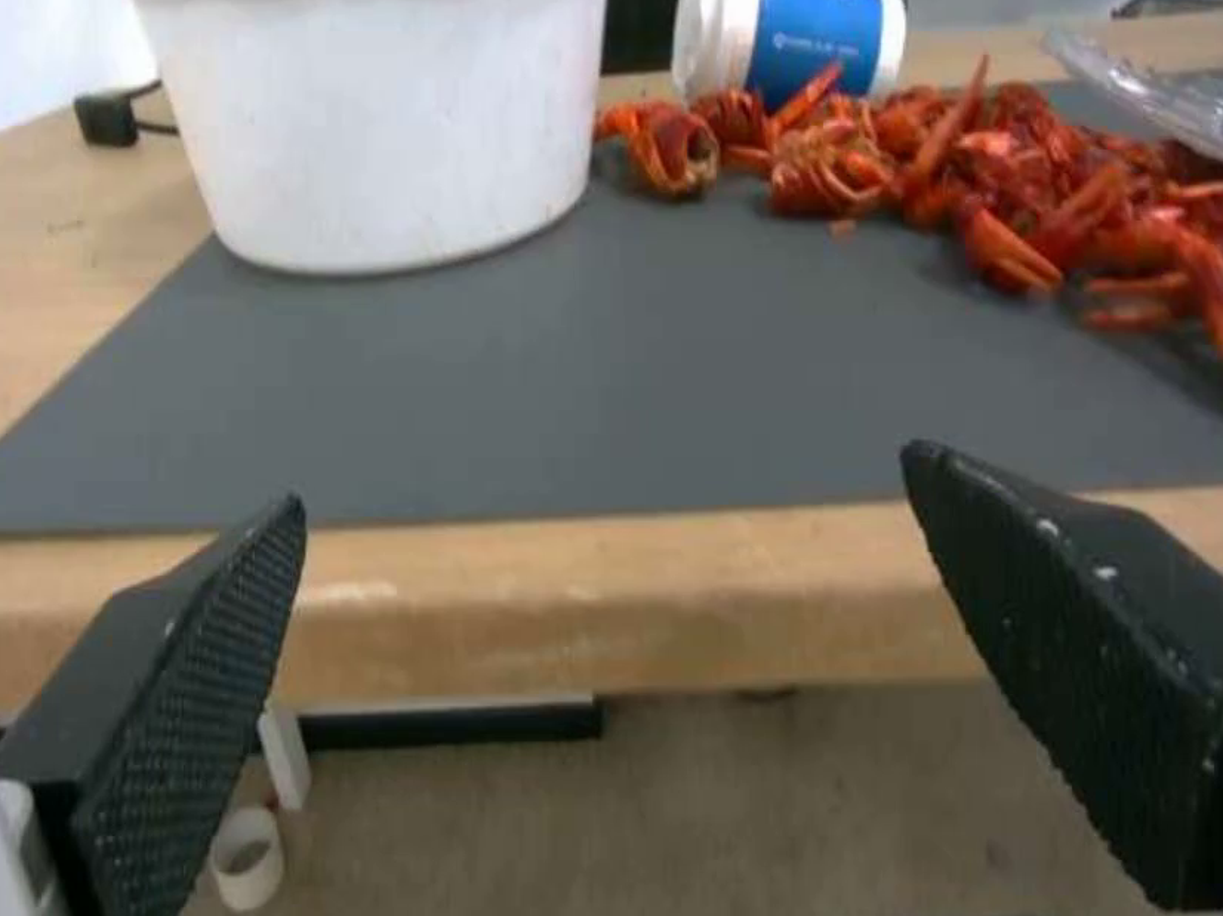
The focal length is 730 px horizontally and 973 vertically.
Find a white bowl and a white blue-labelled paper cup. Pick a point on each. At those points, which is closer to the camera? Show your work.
White bowl: pixel (384, 101), depth ≈ 26.2 cm
White blue-labelled paper cup: pixel (769, 12), depth ≈ 39.7 cm
Compare the depths: 26.2 < 39.7
Answer: white bowl
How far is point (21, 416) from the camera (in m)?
0.23
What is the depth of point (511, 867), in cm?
102.7
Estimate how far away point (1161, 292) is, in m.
0.21
